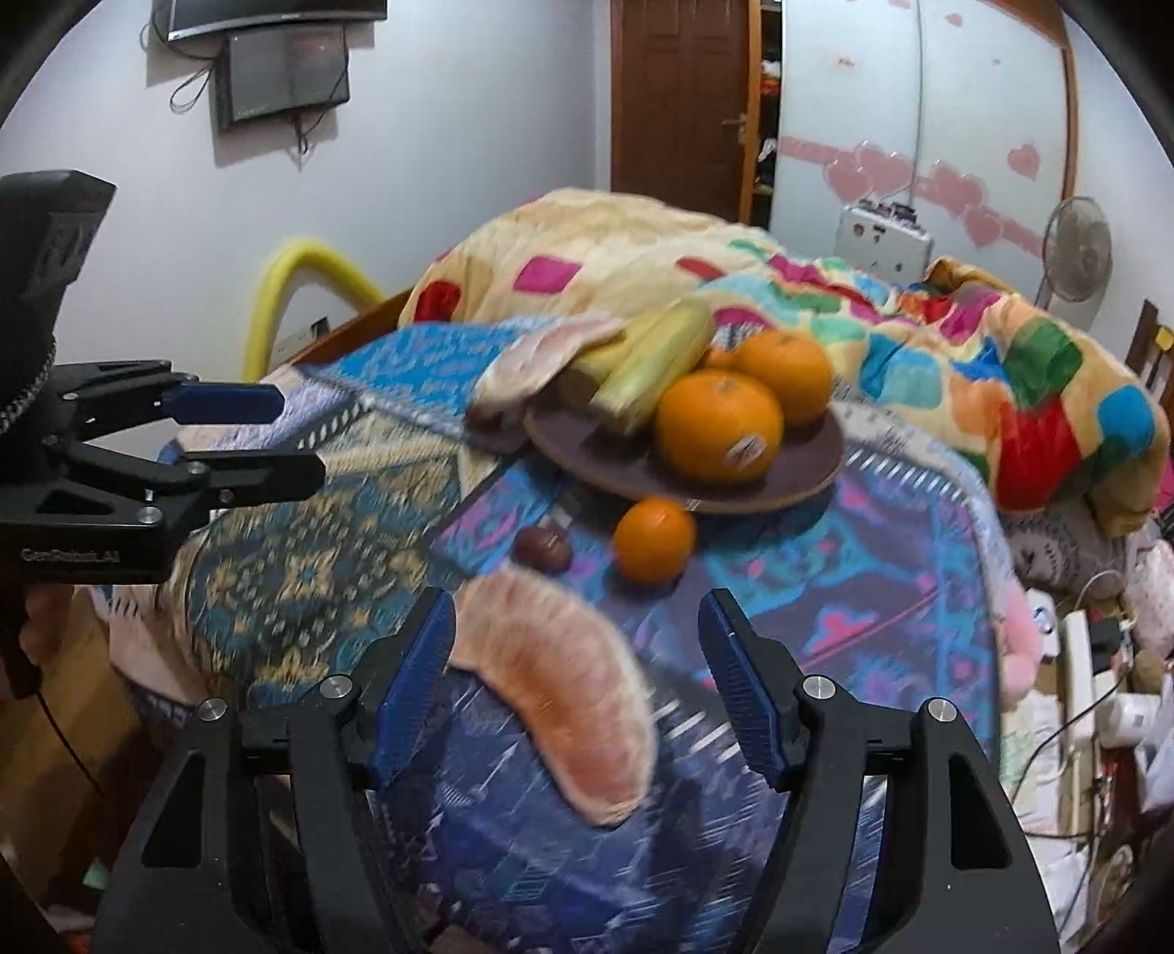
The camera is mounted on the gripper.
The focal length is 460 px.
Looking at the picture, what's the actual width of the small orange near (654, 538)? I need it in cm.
3
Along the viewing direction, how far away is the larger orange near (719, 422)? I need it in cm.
19
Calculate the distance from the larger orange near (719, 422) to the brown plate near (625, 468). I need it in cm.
6
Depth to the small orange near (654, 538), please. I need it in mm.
167
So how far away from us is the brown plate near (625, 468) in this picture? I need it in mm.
227
